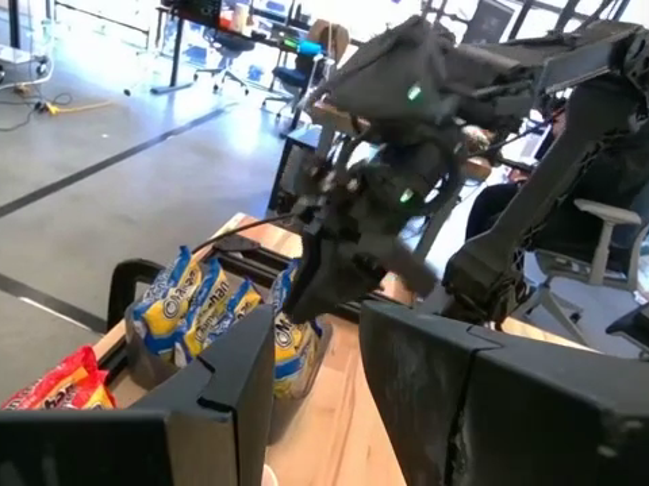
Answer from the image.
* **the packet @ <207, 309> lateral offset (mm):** left by 84
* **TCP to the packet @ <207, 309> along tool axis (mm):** 319
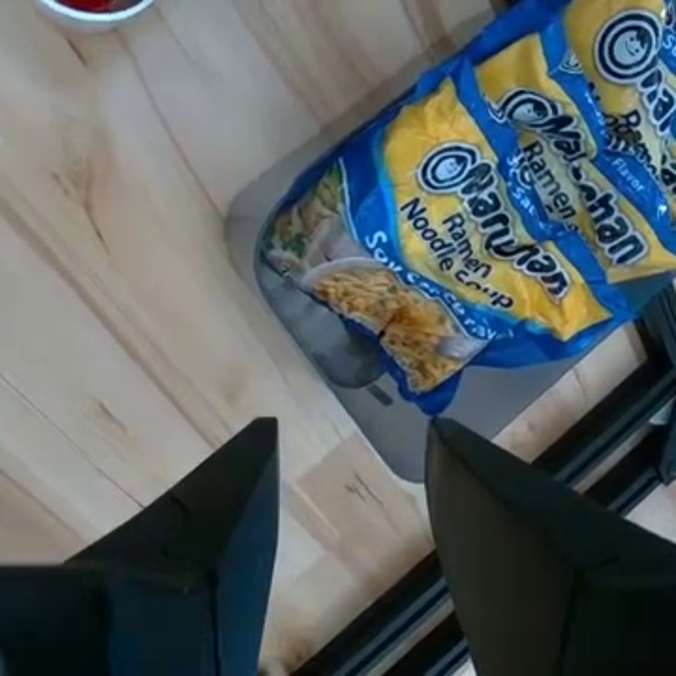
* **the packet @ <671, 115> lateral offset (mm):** right by 127
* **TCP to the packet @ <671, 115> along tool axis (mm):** 142
